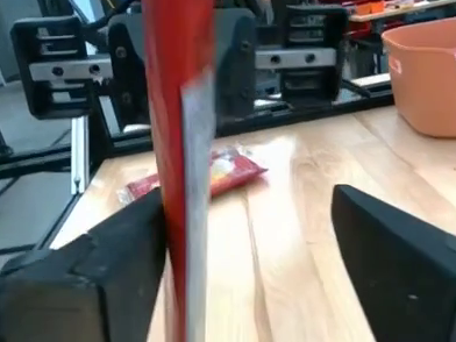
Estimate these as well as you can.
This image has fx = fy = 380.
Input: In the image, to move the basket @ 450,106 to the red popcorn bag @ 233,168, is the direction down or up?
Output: down
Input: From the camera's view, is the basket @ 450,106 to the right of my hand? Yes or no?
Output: yes
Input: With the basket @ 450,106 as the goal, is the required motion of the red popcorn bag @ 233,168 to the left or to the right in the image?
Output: right
